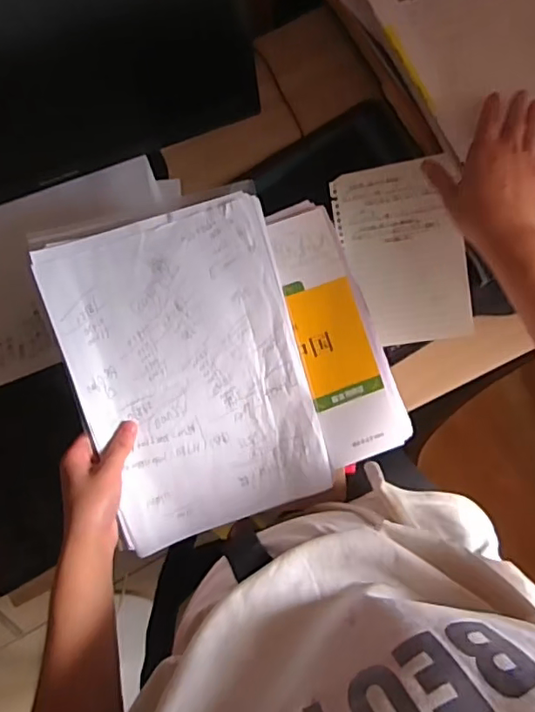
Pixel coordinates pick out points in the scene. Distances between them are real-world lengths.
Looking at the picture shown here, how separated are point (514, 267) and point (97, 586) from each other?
427 millimetres

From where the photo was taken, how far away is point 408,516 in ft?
1.577

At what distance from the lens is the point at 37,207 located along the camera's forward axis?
0.671m

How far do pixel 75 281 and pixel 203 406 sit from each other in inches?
6.73

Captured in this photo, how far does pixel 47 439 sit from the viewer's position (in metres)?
0.751

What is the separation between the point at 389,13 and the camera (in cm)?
56.7

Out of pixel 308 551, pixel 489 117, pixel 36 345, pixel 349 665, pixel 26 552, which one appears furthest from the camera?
pixel 26 552

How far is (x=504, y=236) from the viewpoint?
0.469 metres

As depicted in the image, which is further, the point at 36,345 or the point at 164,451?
the point at 36,345

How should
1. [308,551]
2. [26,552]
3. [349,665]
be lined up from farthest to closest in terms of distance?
[26,552] > [308,551] > [349,665]

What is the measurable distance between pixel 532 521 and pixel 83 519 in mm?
746

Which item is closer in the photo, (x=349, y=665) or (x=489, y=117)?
(x=349, y=665)

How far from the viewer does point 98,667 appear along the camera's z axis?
1.435 feet

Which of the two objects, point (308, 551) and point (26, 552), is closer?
point (308, 551)

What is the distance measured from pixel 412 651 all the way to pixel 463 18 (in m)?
0.587

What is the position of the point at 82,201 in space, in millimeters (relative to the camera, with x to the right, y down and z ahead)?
(-220, -184, 671)

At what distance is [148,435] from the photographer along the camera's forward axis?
551 mm

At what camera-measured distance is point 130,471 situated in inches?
21.53

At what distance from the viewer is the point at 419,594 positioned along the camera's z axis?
0.388 metres

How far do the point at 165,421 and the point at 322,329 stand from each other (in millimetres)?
182

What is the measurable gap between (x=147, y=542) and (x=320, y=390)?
0.738ft

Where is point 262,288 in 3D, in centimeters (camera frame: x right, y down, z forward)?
(-0.5, -6.6, 55.5)

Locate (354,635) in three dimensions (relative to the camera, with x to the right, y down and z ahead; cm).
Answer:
(4.9, 15.7, 31.7)
